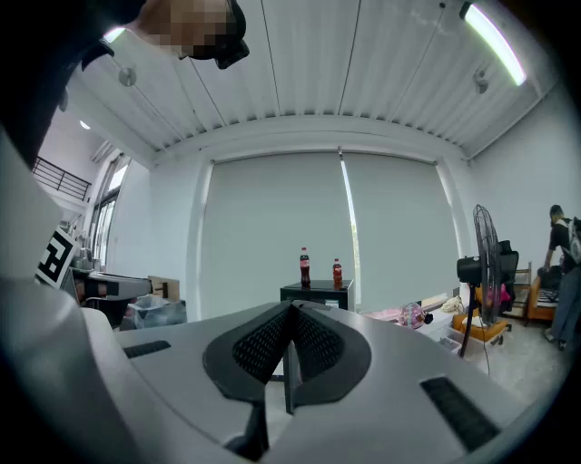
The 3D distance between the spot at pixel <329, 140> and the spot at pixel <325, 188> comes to 63 cm.
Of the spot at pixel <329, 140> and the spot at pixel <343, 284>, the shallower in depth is the spot at pixel <343, 284>.
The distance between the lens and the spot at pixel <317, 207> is 142 cm.
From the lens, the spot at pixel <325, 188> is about 145 cm away.
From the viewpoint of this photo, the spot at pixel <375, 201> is 139 cm away.
